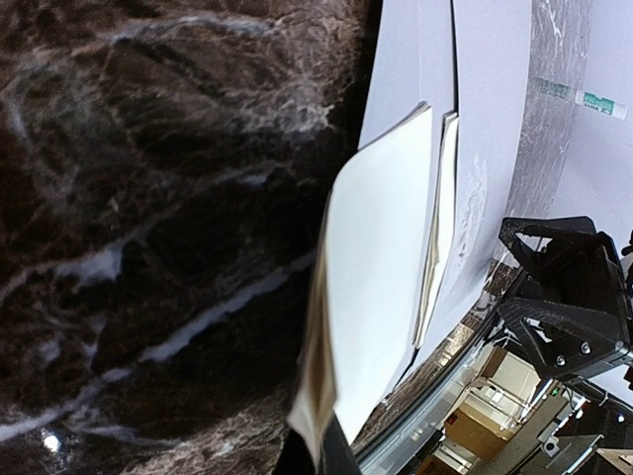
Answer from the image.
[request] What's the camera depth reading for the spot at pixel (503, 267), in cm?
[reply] 31.9 centimetres, roughly.
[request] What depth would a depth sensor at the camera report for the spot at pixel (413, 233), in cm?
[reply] The spot at pixel (413, 233) sits about 11.7 centimetres away.
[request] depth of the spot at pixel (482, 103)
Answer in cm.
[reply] About 12.0 centimetres.
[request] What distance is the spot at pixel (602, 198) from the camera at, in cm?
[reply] Close to 51.5 centimetres.
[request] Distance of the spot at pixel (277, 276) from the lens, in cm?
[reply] The camera is 7.9 centimetres from the spot at pixel (277, 276).
